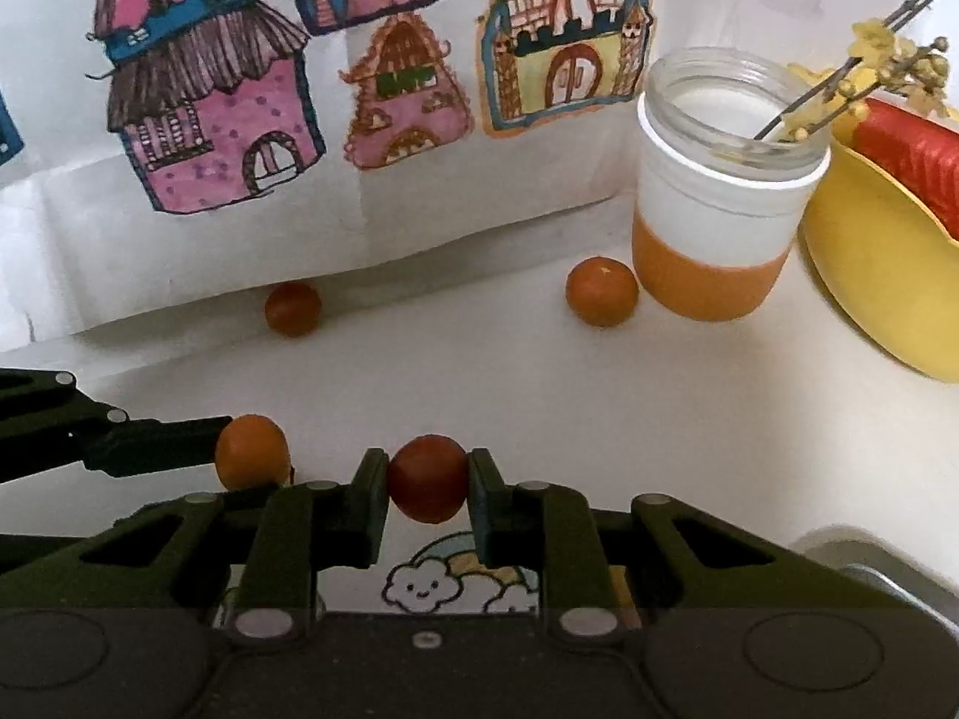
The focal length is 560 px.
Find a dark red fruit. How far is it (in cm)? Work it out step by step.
Position in the image: (427, 476)
Edges: (428, 435), (428, 523)
Span in pixels = 523 − 435 = 88 px
Physical span ≈ 2.2 cm
Depth = focal length × physical span ÷ span in pixels = 560 × 2.2 ÷ 88 = 14.0 cm
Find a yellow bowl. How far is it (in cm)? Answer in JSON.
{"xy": [903, 280], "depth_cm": 17.3}
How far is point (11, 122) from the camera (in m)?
0.156
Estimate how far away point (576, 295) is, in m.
0.241
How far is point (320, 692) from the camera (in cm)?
4.5
